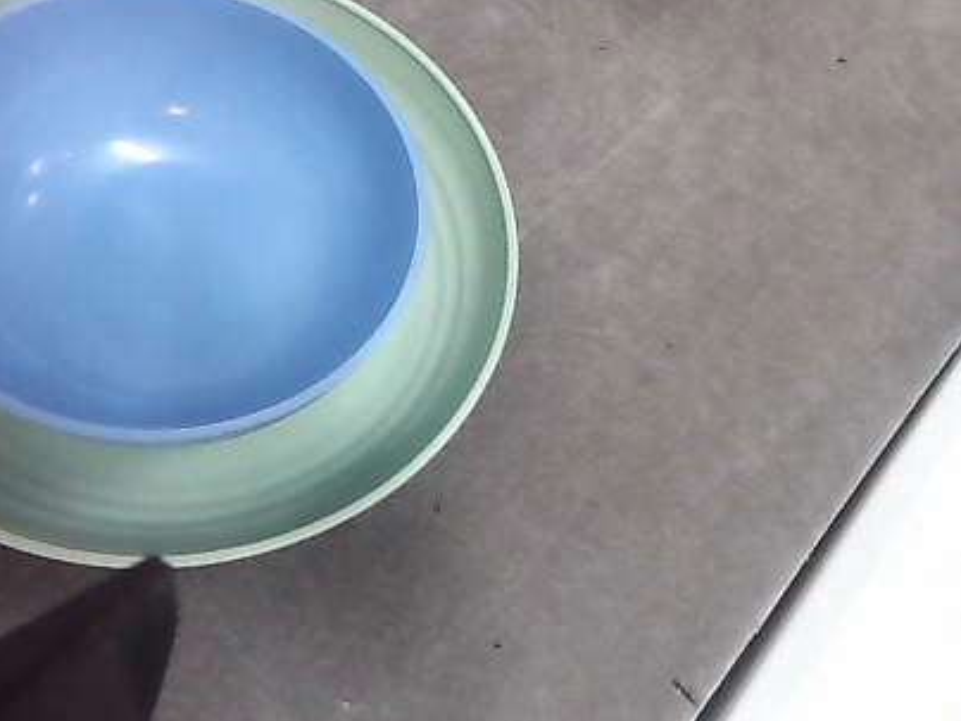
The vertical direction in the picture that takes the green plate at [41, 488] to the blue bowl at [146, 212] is up.
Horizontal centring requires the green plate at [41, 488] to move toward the right.
